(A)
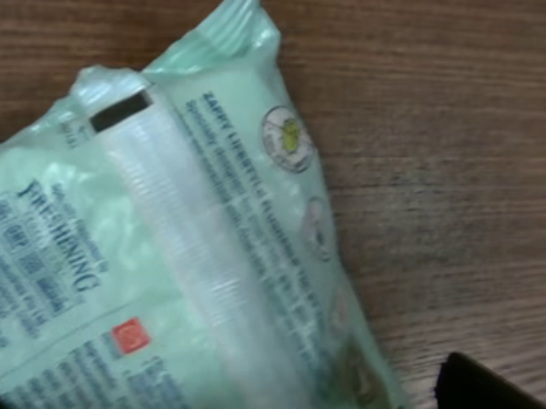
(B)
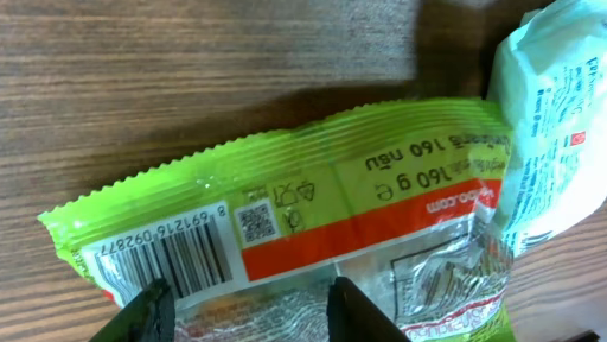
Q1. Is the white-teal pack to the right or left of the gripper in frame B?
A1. right

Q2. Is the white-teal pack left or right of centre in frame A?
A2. left

